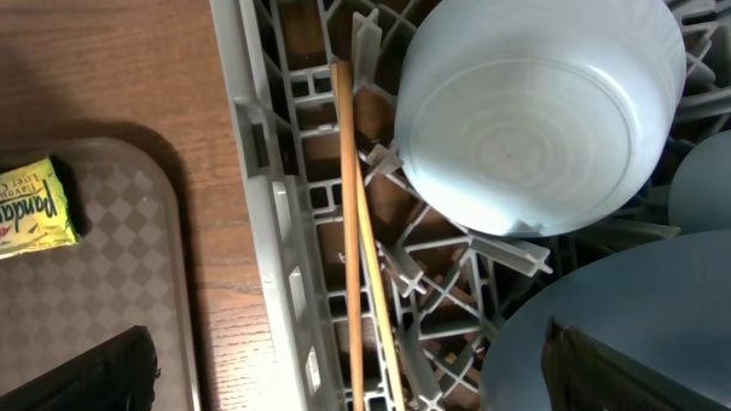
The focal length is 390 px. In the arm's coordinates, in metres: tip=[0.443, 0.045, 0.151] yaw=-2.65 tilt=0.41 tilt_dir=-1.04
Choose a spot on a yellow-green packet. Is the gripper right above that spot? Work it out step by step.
Yellow-green packet: at (18, 201)
Spot straight below the gripper: (345, 272)
Offset right in the image ≈ -0.205 m
Offset up in the image ≈ 0.041 m
Image right, in the arm's axes = (cos(yaw), sin(yaw)) = (cos(-2.65), sin(-2.65)) = (-0.882, -0.472)
Image up, in the arm's axes = (-sin(yaw), cos(yaw)) = (0.472, -0.882)
Move = offset right · image right + offset up · image up = -0.205 · (-0.882, -0.472) + 0.041 · (0.472, -0.882) = (0.200, 0.061) m
Target = tip + move = (0.443, 0.045) + (0.200, 0.061) = (0.643, 0.106) m
Distance to move = √(0.200² + 0.061²) = 0.209 m
Lined up (within 0.02 m)? 0.209 ≥ 0.02, so no
